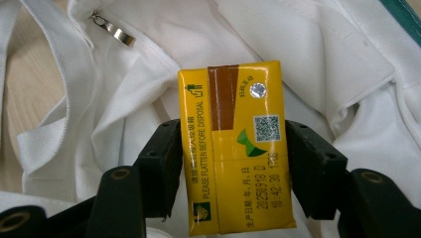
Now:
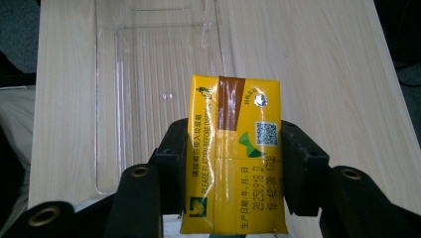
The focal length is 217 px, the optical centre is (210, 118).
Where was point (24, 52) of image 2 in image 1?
out of view
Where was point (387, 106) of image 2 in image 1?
out of view
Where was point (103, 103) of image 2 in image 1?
out of view
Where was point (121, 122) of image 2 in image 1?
out of view
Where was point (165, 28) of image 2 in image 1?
out of view
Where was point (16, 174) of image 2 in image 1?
out of view
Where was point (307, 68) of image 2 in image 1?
out of view
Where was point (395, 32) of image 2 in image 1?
out of view
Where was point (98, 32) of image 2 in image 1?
out of view
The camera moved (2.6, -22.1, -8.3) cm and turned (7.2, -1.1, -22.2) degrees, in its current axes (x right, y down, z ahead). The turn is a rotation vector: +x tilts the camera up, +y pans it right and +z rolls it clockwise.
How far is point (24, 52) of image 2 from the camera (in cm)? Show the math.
Same point in image 1: out of view, so can't triangulate
Depth by eye: about 92.1 cm
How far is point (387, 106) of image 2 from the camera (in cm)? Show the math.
Same point in image 1: out of view, so can't triangulate
Depth by eye: about 37.6 cm
